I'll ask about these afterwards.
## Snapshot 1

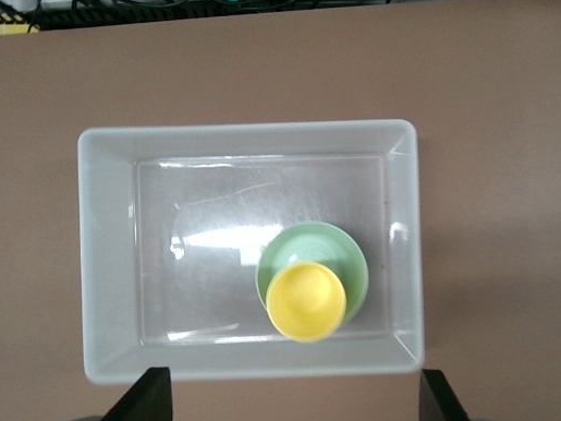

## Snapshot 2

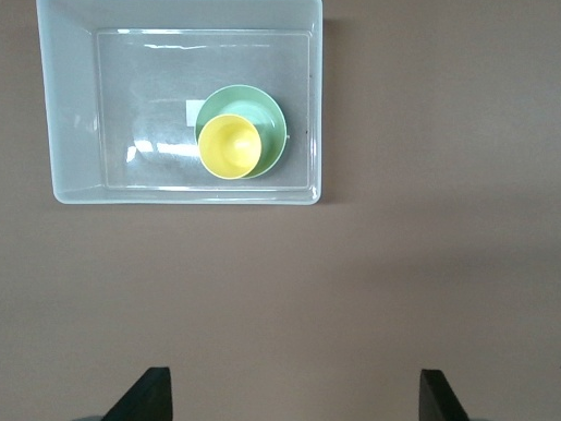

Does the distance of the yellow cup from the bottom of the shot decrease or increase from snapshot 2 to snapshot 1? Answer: Decrease.
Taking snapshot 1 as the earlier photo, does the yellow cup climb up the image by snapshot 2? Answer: Yes.
